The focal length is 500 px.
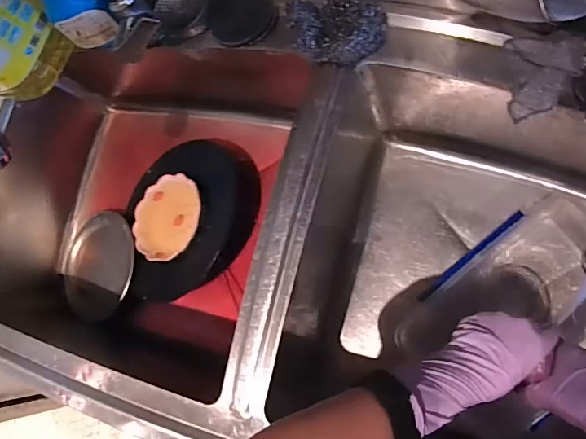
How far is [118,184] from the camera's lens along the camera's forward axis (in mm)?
884

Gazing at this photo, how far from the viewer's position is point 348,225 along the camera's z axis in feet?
2.406

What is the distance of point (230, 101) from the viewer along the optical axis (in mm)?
848

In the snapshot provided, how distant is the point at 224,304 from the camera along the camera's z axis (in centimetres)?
73.0

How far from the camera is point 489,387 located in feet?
1.230

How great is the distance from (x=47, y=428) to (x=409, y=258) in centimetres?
138.5

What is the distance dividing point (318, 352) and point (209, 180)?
309 millimetres

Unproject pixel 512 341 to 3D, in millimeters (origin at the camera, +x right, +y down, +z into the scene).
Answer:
(192, 103, 399)

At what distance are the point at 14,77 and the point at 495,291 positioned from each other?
29.36 inches

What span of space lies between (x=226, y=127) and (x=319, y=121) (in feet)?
1.123

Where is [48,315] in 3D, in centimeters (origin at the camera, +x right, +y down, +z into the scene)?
(-45.1, 14.9, 83.1)

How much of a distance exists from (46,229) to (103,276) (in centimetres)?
16.9

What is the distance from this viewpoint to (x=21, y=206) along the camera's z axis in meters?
0.841

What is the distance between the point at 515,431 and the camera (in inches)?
21.22

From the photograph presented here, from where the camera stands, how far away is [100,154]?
92.1 cm

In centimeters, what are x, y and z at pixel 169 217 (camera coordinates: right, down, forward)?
(-20.7, -1.0, 83.0)

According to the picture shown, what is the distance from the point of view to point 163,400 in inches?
20.85
